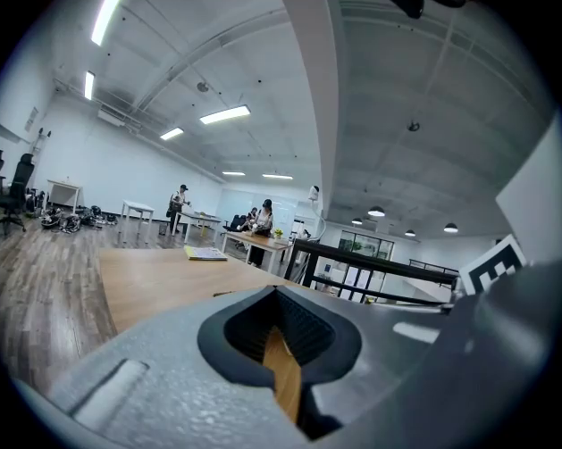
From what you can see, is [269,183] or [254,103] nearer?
[254,103]

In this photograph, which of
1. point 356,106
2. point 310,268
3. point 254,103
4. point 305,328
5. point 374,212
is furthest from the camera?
point 374,212

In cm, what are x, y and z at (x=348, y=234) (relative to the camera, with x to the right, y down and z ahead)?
(305.8, 45.8, 583.0)

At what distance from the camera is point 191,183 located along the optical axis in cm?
493.9

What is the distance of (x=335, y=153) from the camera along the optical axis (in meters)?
1.59

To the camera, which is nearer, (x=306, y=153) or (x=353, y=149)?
(x=353, y=149)

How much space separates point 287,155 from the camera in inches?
182.10

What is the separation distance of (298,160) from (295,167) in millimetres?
620

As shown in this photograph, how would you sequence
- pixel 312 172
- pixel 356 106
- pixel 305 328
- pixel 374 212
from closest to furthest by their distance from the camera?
pixel 305 328 < pixel 356 106 < pixel 374 212 < pixel 312 172

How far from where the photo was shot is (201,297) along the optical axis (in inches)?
16.23

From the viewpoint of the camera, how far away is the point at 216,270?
673 mm

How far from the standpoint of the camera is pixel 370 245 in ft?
18.02

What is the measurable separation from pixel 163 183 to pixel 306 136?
5197 millimetres

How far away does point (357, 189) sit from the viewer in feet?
16.56

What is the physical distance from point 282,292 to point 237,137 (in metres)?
5.09

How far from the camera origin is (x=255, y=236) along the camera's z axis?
257.1 centimetres

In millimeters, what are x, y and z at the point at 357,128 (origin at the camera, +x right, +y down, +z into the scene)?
(1744, -2148, 2408)

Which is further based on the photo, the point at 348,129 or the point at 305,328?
the point at 348,129

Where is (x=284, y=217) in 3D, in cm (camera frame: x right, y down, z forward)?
(15.3, -30.9, 579.1)

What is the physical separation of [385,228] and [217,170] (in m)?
8.18

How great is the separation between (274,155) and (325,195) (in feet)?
8.79

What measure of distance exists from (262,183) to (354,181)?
3855mm

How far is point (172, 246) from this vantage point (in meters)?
2.65
